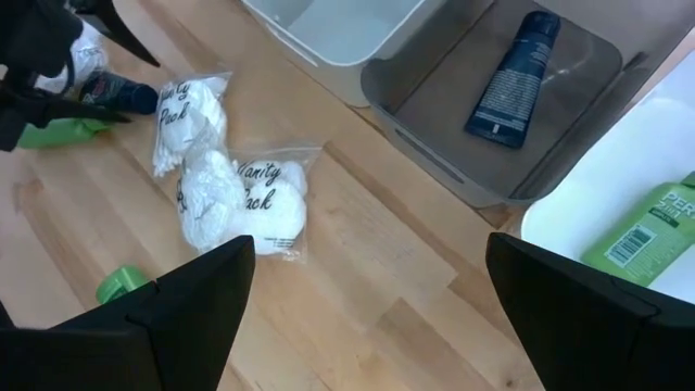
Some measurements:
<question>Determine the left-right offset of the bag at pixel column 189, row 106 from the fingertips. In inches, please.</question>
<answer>Roughly 5.9 inches to the left.</answer>
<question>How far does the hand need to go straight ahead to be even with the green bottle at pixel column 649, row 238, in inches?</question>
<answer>4.1 inches.</answer>
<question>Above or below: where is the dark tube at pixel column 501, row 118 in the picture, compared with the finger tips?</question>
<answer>In the picture, the dark tube at pixel column 501, row 118 is above the finger tips.</answer>
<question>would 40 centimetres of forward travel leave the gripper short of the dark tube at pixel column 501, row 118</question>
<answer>no</answer>
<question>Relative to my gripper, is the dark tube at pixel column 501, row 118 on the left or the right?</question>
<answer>For the dark tube at pixel column 501, row 118, it's right.</answer>
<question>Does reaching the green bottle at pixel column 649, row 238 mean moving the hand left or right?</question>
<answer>The answer is right.</answer>
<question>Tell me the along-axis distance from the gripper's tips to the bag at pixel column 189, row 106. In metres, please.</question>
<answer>Looks like 0.224 metres.</answer>
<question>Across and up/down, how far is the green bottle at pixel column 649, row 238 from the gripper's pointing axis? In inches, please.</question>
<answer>You'd move 7.2 inches to the right and 1.9 inches down.</answer>
